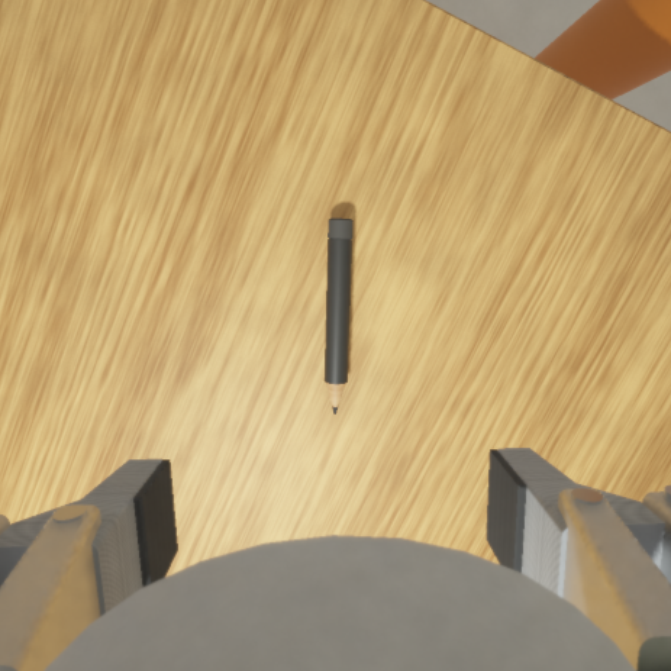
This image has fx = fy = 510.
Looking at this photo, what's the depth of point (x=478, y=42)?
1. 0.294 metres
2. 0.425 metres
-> 1.
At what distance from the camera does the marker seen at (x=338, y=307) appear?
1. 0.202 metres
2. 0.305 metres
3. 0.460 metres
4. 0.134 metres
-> 2.
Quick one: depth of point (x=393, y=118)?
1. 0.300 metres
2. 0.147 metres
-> 1.
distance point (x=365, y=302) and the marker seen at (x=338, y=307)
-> 0.023 metres
